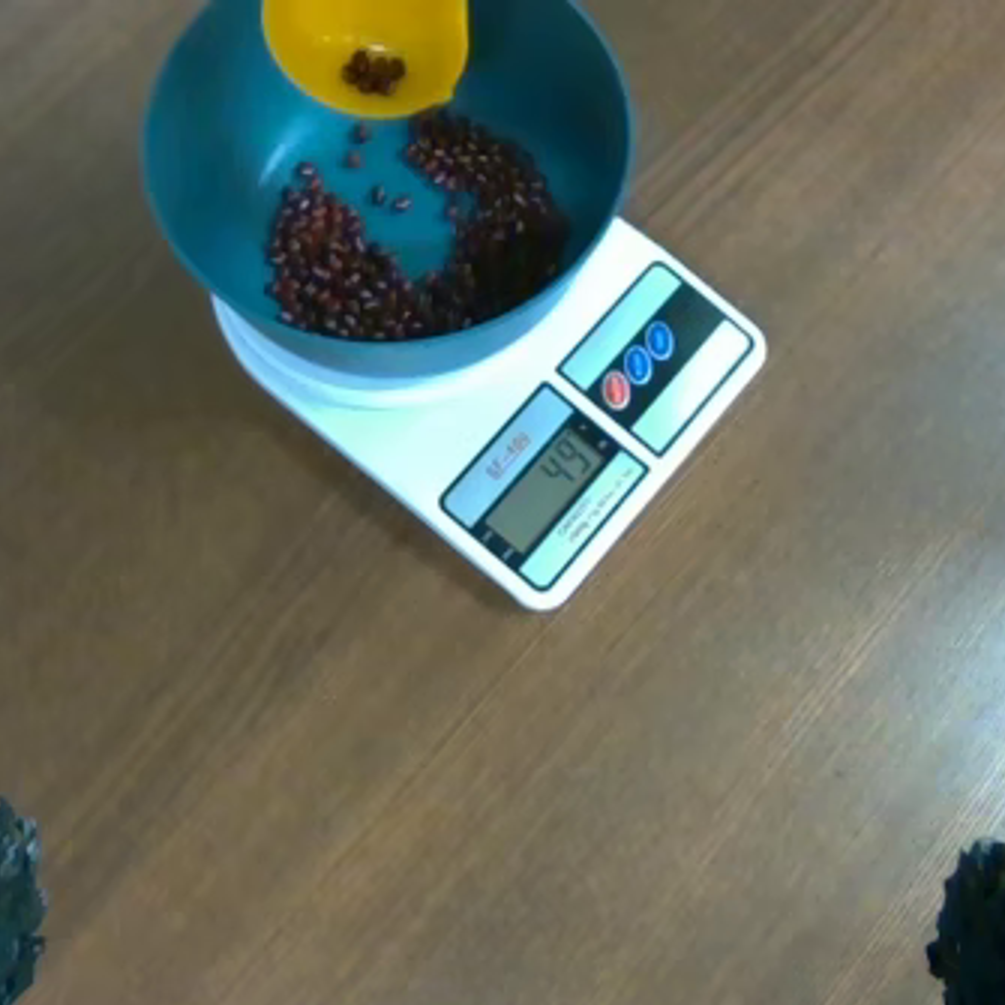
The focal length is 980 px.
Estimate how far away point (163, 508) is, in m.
0.41
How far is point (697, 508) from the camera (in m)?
0.41
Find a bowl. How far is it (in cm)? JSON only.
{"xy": [235, 124], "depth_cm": 37.6}
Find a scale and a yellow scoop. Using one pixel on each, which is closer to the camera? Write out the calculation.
Scale: pixel (526, 448), depth ≈ 39.1 cm
Yellow scoop: pixel (313, 49), depth ≈ 31.6 cm
Compare the depths: 31.6 < 39.1
Closer to the camera: yellow scoop
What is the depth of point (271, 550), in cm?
40.0
